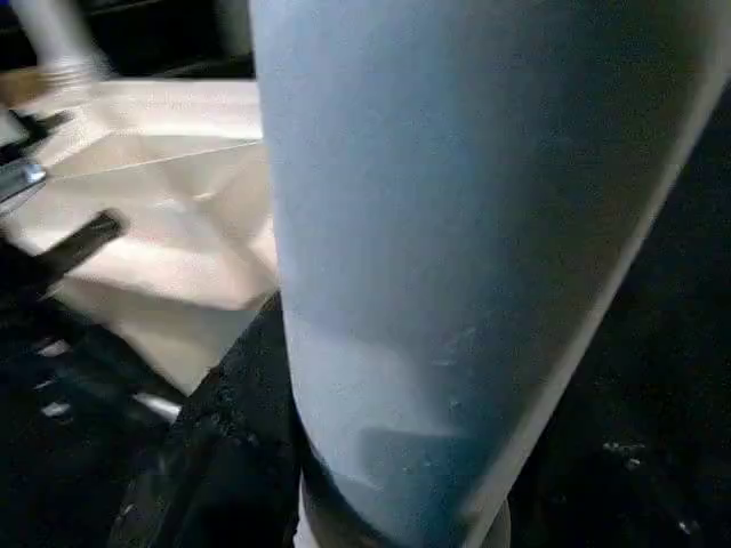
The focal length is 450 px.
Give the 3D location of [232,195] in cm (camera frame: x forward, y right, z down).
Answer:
(29.4, -8.8, -5.5)

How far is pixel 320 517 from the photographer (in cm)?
8.3

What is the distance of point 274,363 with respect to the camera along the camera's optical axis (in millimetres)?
78

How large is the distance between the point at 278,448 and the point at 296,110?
48 millimetres

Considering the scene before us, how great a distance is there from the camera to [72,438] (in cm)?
18.5

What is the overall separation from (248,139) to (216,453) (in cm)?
32.7

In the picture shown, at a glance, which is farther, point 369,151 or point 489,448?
point 489,448

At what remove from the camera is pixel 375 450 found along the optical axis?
65mm

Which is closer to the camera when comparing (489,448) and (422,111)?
(422,111)

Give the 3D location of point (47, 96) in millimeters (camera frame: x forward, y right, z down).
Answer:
(492, -355, -204)

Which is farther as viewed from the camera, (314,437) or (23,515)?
(23,515)

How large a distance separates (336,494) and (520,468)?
0.102 feet

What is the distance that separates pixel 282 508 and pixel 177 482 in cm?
1.6

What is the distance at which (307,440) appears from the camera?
73mm

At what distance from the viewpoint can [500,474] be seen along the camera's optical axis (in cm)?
7.0

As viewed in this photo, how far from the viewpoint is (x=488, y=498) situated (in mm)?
74

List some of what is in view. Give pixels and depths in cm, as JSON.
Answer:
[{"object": "leg", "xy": [457, 252], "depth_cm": 4.5}]

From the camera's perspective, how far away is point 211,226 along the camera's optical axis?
0.878 feet
